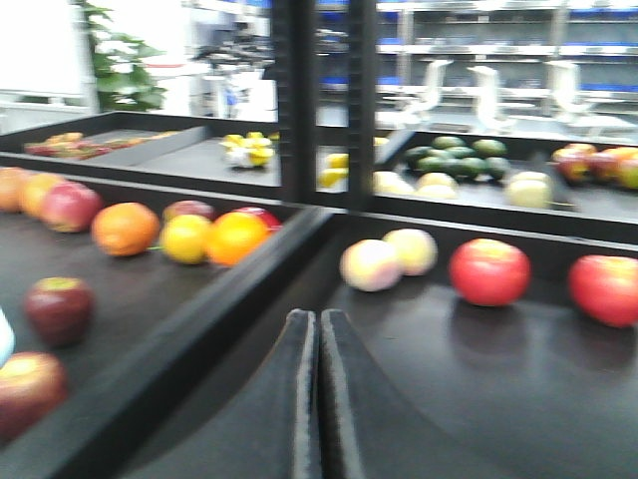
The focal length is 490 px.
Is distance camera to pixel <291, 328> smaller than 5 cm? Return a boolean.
false

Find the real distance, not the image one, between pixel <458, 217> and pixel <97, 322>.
Looks like 61.5 cm.

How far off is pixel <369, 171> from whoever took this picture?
It's about 86.6 cm away.

